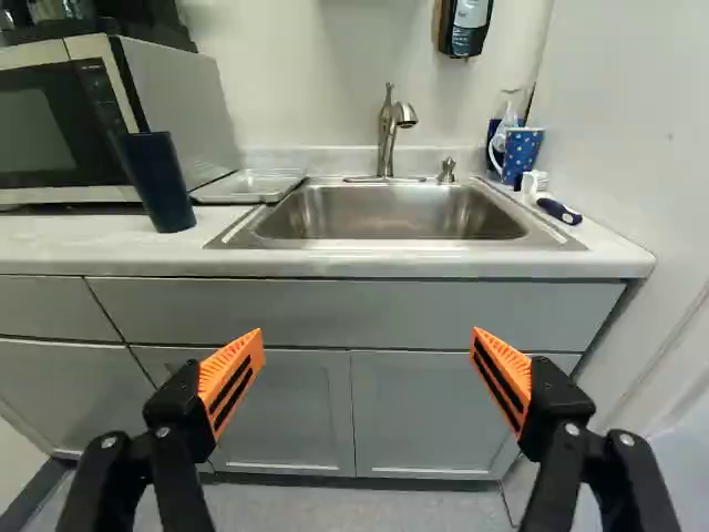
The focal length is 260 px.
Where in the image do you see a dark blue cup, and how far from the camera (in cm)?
(161, 183), 44.9 cm

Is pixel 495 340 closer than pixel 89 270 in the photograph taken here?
Yes

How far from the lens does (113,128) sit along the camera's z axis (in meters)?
0.469

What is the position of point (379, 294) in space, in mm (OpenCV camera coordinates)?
(25, 29, 435)

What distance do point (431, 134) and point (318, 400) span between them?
0.843m

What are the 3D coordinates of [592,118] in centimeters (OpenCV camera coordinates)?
(45.4, -31.6, 51.2)

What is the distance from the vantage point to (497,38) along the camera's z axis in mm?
699

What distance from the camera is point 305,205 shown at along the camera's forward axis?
0.771 m

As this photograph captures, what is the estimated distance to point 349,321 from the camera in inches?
18.60

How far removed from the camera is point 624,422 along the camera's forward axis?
0.427 meters

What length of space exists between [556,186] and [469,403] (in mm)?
549

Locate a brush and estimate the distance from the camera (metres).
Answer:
(556, 210), 0.518 metres

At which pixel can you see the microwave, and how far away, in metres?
(123, 111), 0.454 metres

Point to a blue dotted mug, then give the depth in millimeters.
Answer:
(521, 153), 691 millimeters

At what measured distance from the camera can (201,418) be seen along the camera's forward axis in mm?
115

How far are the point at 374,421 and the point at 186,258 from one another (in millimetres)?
533

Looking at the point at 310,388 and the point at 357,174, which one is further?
the point at 357,174

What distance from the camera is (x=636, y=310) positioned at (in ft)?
1.352

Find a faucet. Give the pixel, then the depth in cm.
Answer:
(388, 132), 72.7 cm

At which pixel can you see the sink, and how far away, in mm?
(388, 214), 818 mm

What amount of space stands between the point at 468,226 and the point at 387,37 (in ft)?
1.885

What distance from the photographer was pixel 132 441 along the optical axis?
4.12 inches

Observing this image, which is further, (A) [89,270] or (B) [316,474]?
(B) [316,474]
